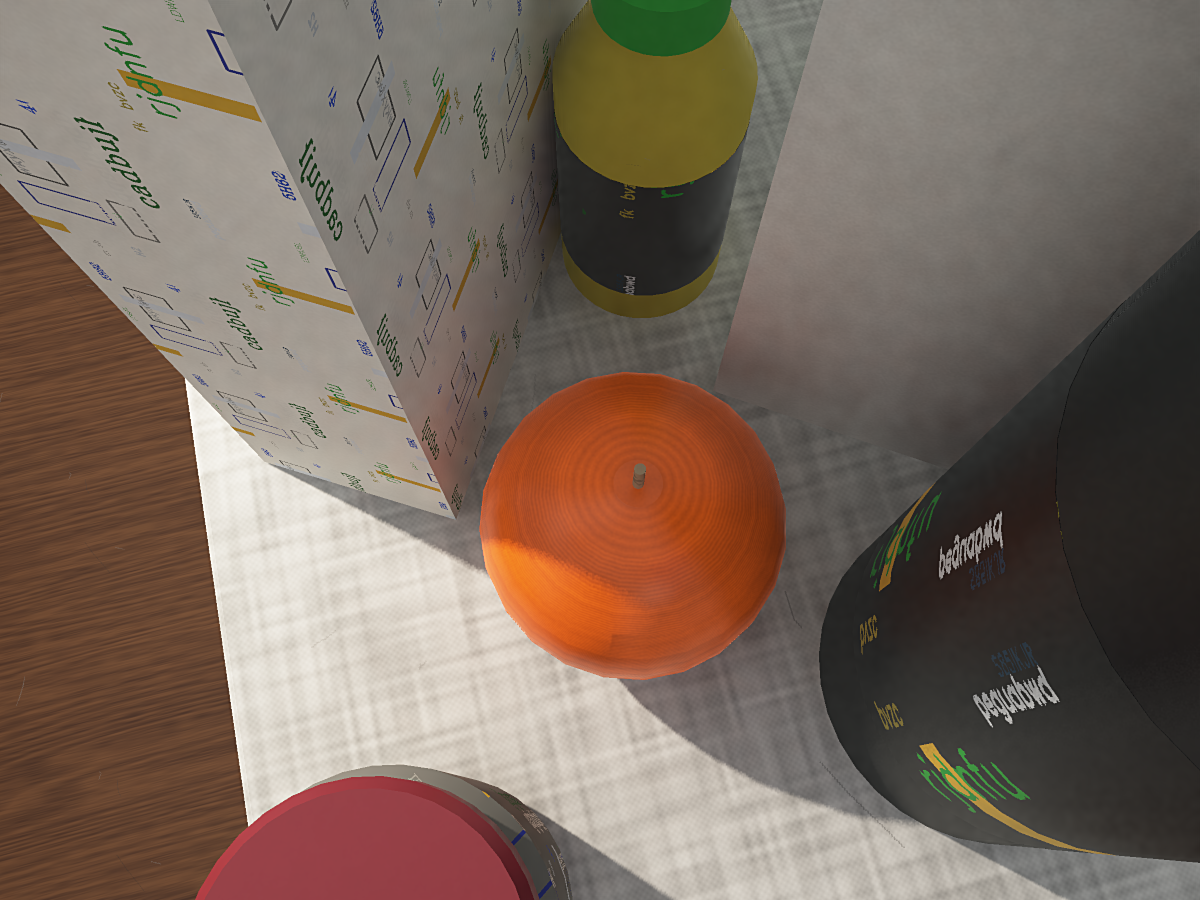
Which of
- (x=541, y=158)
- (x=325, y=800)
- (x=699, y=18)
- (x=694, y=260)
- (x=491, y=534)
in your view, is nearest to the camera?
(x=325, y=800)

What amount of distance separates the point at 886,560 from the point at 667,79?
11.4cm

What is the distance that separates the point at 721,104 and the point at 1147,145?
0.097 metres

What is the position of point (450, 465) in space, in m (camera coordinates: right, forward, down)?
(-0.038, 0.270, 0.004)

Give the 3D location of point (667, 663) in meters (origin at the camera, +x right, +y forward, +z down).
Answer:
(0.015, 0.241, 0.049)

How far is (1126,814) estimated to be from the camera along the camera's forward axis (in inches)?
6.19

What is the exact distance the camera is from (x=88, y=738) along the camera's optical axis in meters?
1.040

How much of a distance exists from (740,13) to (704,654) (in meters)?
0.225

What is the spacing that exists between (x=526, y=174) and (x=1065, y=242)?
0.127 metres

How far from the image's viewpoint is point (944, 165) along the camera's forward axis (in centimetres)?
18.5

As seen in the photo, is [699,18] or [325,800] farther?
[699,18]

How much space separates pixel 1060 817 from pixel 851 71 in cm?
13.1

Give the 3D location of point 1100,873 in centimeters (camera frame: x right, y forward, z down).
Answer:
(12.7, 26.8, 10.8)

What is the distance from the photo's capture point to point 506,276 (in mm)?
271

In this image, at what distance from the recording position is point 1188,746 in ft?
0.414

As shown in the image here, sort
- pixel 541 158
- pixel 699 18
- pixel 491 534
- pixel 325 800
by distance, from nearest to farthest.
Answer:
pixel 325 800 → pixel 699 18 → pixel 491 534 → pixel 541 158

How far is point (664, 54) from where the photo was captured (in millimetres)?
220

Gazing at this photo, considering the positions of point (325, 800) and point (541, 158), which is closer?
point (325, 800)

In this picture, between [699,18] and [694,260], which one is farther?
[694,260]

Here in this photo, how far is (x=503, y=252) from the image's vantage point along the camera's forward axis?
260mm

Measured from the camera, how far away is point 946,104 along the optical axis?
17.1 centimetres

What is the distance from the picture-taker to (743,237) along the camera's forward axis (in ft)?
1.072

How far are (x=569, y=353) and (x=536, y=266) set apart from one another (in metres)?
0.028
